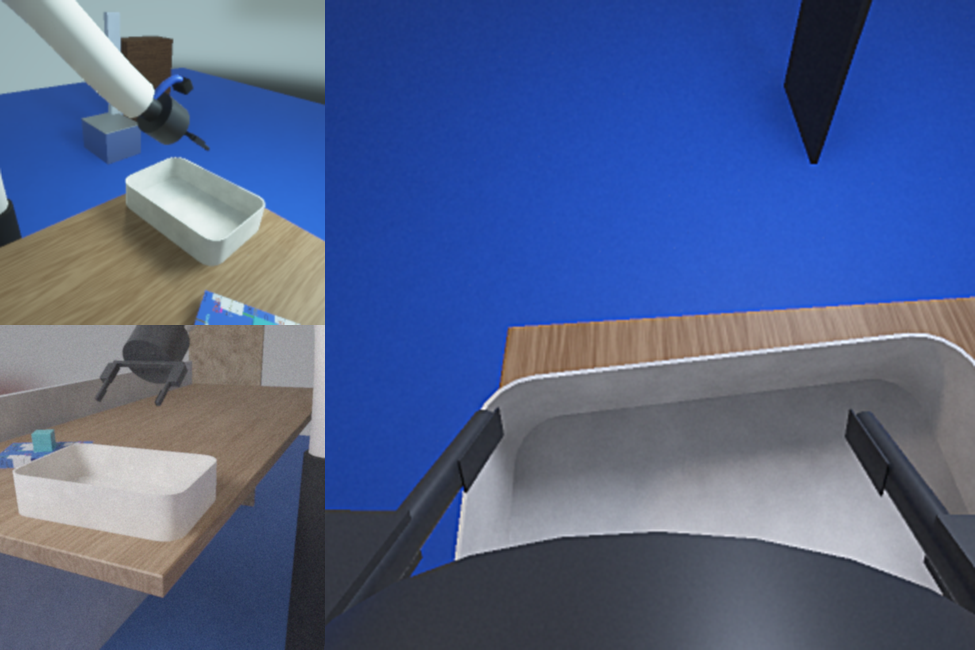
Who's farther from the camera here, the spot at pixel (581, 330) or the bin at (753, 451)? Answer in a sentence. Of the two, the spot at pixel (581, 330) and the bin at (753, 451), the farther is the spot at pixel (581, 330).
Between the bin at (753, 451) and the spot at pixel (582, 301), how far is it? Answer in a sentence. The spot at pixel (582, 301) and the bin at (753, 451) sit about 48.9 inches from each other.
Distance between the spot at pixel (623, 227) and the spot at pixel (915, 90) please
Answer in a sentence. The spot at pixel (623, 227) and the spot at pixel (915, 90) are 63.2 inches apart.
closer one? the spot at pixel (389, 330) / the spot at pixel (690, 482)
Answer in a sentence. Comparing how far the spot at pixel (389, 330) and the spot at pixel (690, 482) are from the camera, the nearer is the spot at pixel (690, 482).
What's the camera's distance to the spot at pixel (528, 431)? Answer in a sentence. In this image, the depth of the spot at pixel (528, 431) is roughly 11.3 inches.
